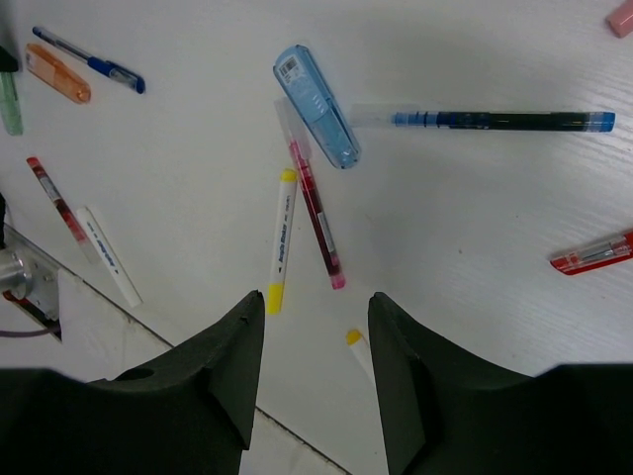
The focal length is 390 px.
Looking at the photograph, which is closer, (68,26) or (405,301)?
(405,301)

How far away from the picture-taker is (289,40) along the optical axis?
0.257 meters

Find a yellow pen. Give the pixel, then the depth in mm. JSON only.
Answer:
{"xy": [282, 240], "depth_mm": 305}

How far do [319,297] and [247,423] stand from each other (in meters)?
0.195

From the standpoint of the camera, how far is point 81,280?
1.529 ft

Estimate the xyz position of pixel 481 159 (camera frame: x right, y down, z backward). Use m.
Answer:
(0.091, -0.048, -0.225)

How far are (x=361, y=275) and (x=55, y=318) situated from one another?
453 mm

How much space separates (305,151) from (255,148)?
0.145 feet

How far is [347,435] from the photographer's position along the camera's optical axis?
337 millimetres

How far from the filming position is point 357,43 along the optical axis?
0.779 feet

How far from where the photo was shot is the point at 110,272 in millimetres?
436

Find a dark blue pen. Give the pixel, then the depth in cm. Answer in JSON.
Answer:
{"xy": [495, 120], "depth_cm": 21.0}

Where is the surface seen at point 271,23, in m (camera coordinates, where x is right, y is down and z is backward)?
(-0.035, -0.147, -0.260)

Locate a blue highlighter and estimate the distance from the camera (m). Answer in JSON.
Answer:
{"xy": [316, 104], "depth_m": 0.250}

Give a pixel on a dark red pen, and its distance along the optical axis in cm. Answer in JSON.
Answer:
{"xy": [316, 213], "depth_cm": 28.0}

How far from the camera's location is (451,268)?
0.825ft

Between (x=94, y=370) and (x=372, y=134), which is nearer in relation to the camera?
(x=372, y=134)

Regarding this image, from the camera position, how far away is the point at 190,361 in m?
0.082

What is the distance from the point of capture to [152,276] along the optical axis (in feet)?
1.312

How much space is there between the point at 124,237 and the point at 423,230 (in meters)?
0.312

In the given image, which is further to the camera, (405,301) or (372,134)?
(405,301)
